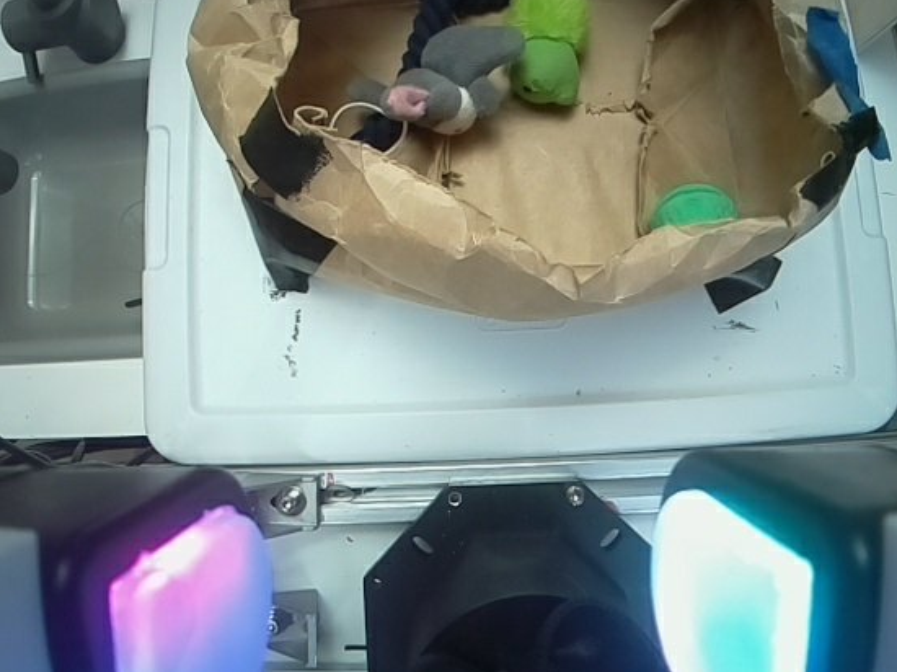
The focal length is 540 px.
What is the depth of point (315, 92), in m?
0.298
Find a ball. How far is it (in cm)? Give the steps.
Position in the image: (692, 207)
Edge pixels: (655, 209), (731, 200)
Span in pixels = √((731 - 655)² + (209 - 200)²) = 77 px
Physical span ≈ 3.7 cm
Depth = focal length × physical span / span in pixels = 540 × 3.7 / 77 = 25.9 cm
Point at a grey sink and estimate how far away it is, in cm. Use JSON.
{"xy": [43, 221], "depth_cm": 37.9}
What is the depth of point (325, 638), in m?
0.287
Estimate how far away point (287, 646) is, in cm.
28.2
